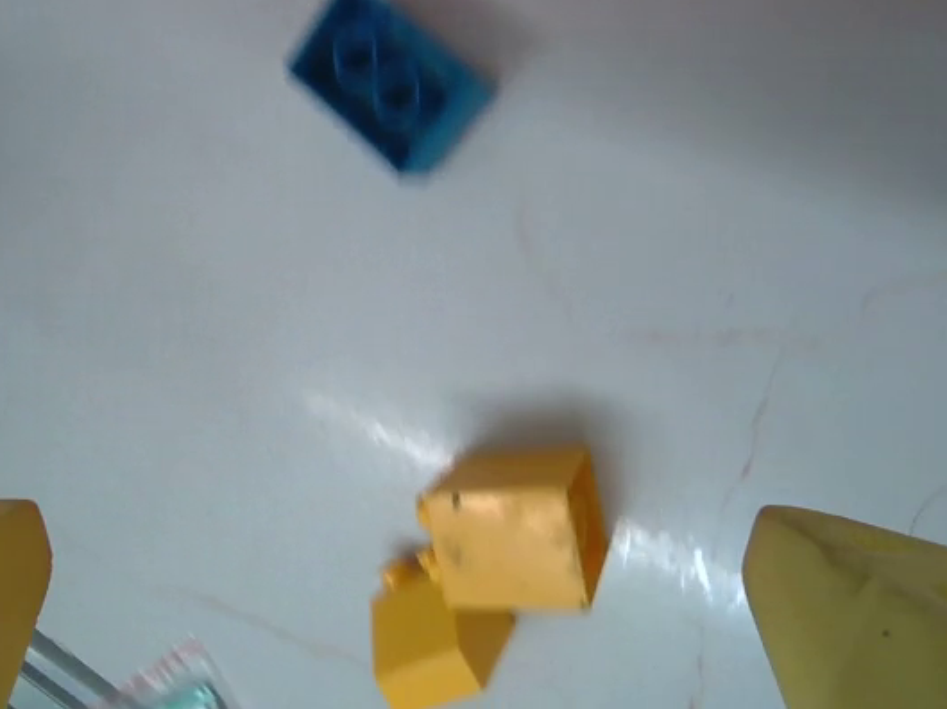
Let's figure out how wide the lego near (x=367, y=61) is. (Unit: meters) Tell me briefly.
Approximately 0.031 m.

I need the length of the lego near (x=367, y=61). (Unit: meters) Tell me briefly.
Somewhere around 0.050 m.

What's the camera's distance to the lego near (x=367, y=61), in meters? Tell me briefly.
Depth: 0.189 m.

